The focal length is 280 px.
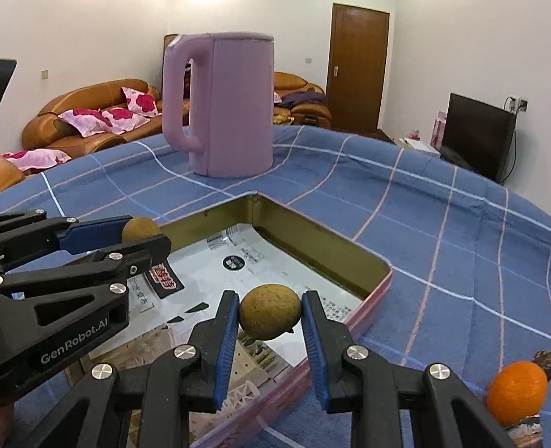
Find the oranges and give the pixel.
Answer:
[517, 392]

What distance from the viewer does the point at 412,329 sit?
186 millimetres

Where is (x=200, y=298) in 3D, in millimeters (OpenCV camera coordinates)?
(-57, 57, 203)

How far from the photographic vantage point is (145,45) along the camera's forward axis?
3086 mm

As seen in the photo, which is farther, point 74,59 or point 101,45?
point 101,45

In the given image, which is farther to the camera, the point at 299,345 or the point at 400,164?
the point at 400,164

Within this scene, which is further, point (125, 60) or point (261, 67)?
point (125, 60)

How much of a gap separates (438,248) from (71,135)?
2521 mm

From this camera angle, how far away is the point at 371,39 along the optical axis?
339.0 cm

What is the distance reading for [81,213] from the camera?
0.940 feet

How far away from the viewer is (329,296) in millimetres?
212

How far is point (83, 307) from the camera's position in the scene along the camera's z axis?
0.260 ft

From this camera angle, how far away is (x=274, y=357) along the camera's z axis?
0.164m

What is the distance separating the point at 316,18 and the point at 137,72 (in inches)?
107.03

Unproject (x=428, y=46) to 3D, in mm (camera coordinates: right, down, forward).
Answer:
(1652, -1897, 2195)

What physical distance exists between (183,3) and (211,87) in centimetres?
465.1

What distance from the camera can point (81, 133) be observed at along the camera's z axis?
1.734 metres

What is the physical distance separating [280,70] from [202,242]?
423.7cm
